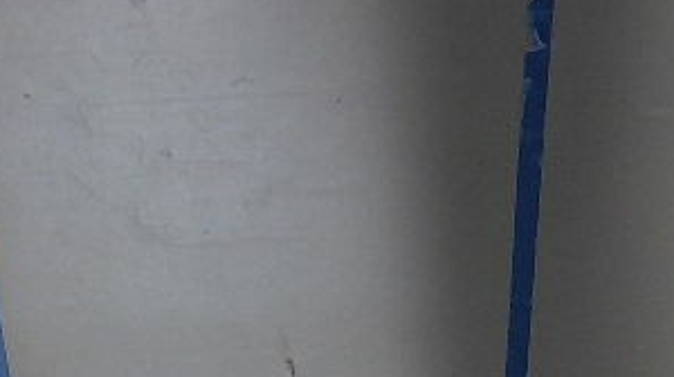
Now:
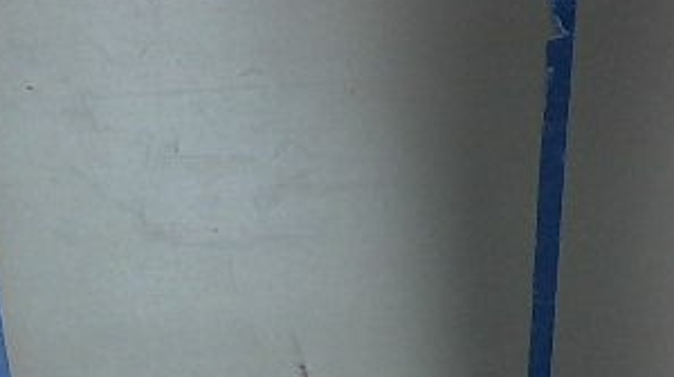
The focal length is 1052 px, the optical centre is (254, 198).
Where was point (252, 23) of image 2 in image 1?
[242, 35]
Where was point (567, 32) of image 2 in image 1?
[544, 45]
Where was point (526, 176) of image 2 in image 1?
[505, 181]
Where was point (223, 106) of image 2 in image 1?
[214, 114]
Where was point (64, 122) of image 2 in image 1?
[60, 128]
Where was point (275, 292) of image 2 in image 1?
[263, 291]
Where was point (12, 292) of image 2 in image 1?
[10, 291]
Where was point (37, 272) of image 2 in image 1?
[34, 272]
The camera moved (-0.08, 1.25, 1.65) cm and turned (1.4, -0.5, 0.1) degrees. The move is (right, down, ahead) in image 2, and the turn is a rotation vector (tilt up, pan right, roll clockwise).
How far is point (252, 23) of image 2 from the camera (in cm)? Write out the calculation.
In image 1: (242, 35)
Lens distortion: small
With the camera's turn undone = (242, 35) rotated by (-1.4, 0.5, -0.1) degrees = (251, 61)
Shift in y = 61 - 23 = 38 px
Pixels from centre = 61 - 198 = -137 px
Depth = (focal length * move down - pixels from centre * move ahead) / shift = (1052 * 1.25 - (-137) * 1.65) / 38 = (1315 - (-226.05)) / 38 = 1541.05 / 38 = 40.6 cm
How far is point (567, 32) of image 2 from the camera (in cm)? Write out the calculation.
In image 1: (544, 45)
Lens distortion: small
With the camera's turn undone = (544, 45) rotated by (-1.4, 0.5, -0.1) degrees = (553, 70)
Shift in y = 70 - 32 = 38 px
Pixels from centre = 70 - 198 = -128 px
Depth = (focal length * move down - pixels from centre * move ahead) / shift = (1052 * 1.25 - (-128) * 1.65) / 38 = (1315 - (-211.2)) / 38 = 1526.2 / 38 = 40.2 cm
